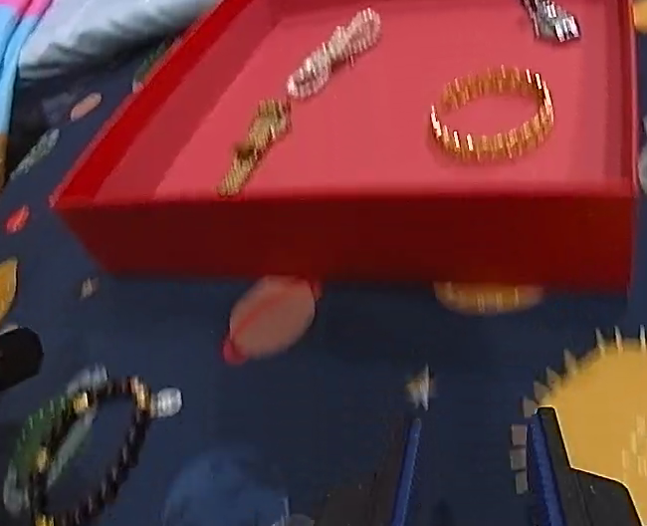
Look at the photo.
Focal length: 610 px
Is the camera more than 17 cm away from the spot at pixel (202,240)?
yep

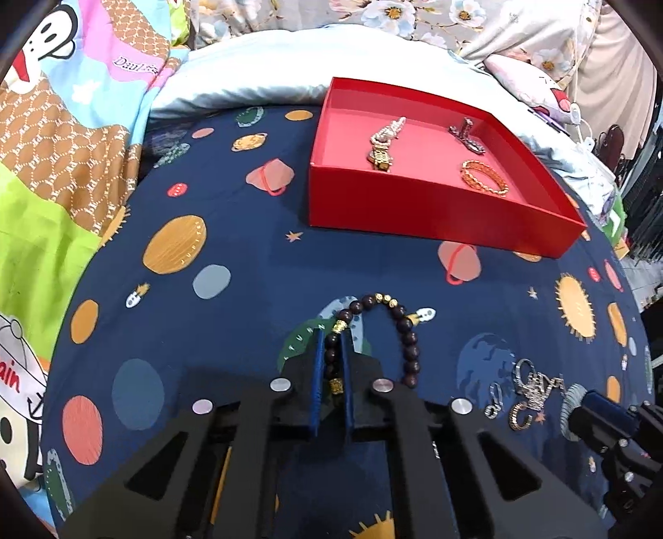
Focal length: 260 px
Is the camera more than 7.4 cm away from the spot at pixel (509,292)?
yep

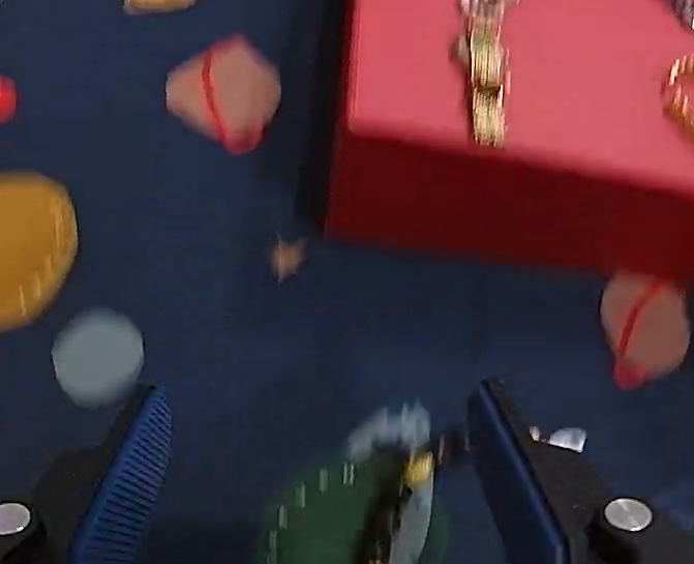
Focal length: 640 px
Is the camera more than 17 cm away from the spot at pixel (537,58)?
yep

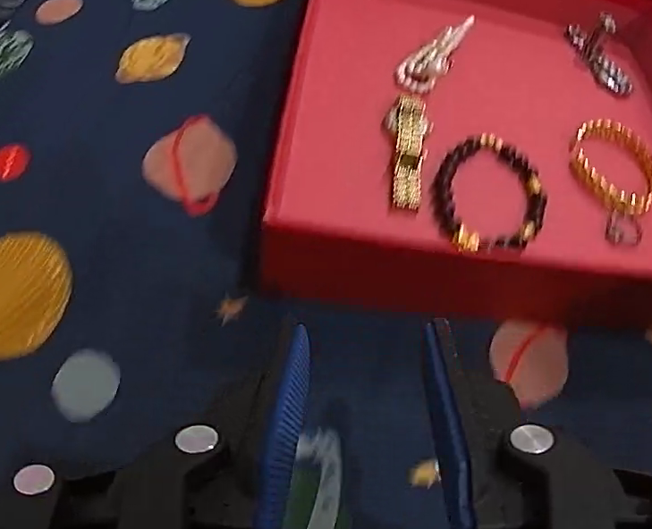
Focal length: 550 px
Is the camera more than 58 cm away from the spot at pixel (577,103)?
nope

